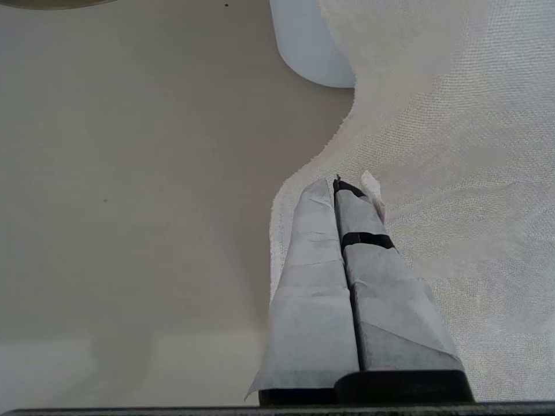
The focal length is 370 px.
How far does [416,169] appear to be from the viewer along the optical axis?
142 millimetres

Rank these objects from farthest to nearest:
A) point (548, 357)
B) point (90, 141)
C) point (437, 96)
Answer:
point (90, 141) > point (548, 357) > point (437, 96)

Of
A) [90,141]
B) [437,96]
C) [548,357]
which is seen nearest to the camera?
[437,96]

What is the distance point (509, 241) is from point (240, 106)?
0.546ft

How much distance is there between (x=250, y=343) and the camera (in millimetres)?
217

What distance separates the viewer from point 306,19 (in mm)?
179

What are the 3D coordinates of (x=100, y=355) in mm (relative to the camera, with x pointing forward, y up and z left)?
(224, -87, 103)

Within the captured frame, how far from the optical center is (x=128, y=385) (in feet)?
0.72

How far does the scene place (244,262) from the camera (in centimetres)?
22.2

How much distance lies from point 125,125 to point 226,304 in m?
0.13

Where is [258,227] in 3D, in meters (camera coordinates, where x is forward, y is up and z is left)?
(0.223, -0.012, 0.011)

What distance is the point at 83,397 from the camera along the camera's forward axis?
0.729 ft

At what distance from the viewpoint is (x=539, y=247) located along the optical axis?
157 millimetres

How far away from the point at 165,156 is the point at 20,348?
0.468 feet

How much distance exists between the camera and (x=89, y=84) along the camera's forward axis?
243 mm

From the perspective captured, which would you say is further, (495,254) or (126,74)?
(126,74)

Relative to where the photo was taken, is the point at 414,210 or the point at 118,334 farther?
the point at 118,334

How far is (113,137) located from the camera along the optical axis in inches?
9.38

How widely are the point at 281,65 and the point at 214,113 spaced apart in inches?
2.06

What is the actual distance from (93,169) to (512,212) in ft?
0.76

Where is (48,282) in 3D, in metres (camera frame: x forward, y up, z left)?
(0.232, -0.045, 0.138)

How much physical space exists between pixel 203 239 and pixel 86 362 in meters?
0.10
